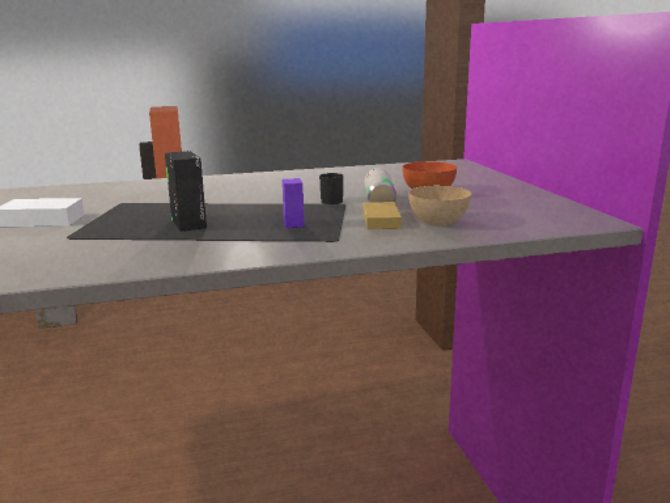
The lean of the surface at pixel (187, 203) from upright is 0°.
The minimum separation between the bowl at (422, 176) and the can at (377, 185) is 2.5 cm.
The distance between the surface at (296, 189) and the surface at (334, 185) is 16.7 cm.
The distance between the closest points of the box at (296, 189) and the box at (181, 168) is 13.0 cm.
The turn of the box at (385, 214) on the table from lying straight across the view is 88°.
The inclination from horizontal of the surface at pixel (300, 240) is 2°.
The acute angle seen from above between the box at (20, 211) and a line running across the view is 1°.
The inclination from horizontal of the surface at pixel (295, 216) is 90°.
